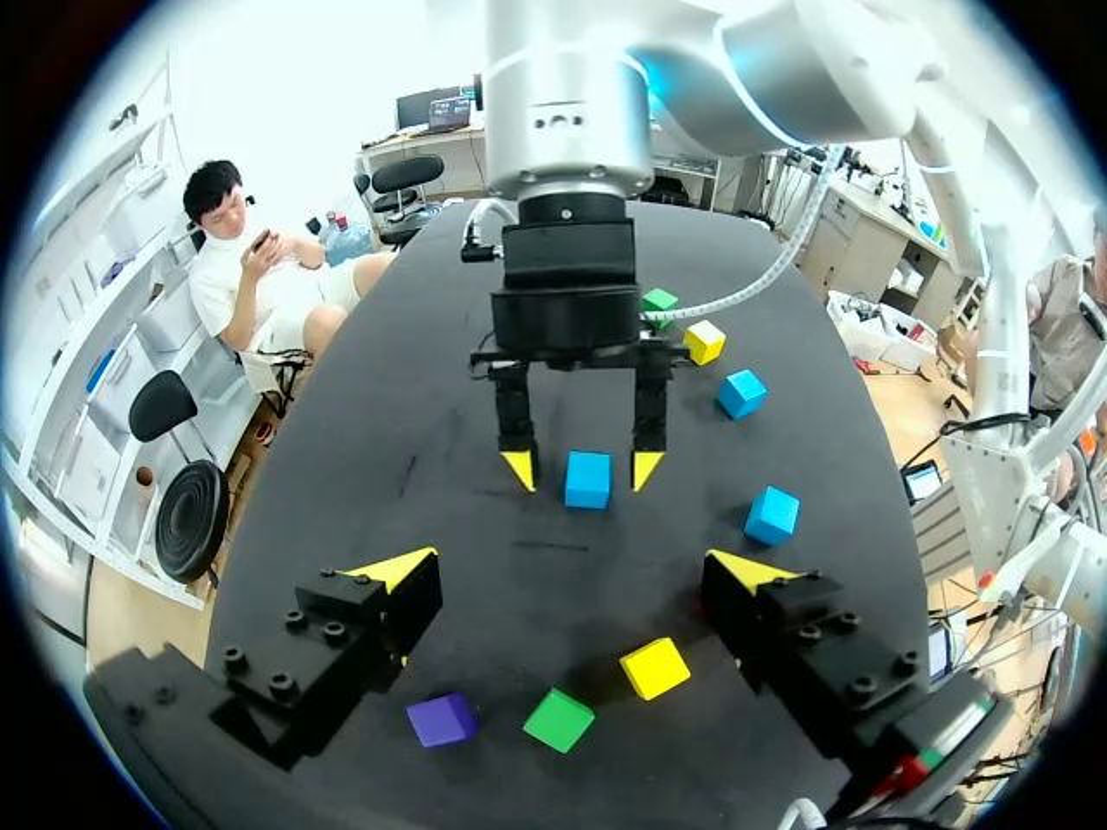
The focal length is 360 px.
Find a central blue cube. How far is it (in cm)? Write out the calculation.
Location: (590, 479)
Endpoints: (588, 453), (588, 509)
Apparent size = 509 - 453 = 56 px
Physical size ≈ 4.0 cm
Distance from the camera = focal length * physical size / apparent size = 360 * 4.0 / 56 = 25.7 cm
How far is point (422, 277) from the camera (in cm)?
46.4
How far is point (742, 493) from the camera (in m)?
0.27
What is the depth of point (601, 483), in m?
0.25
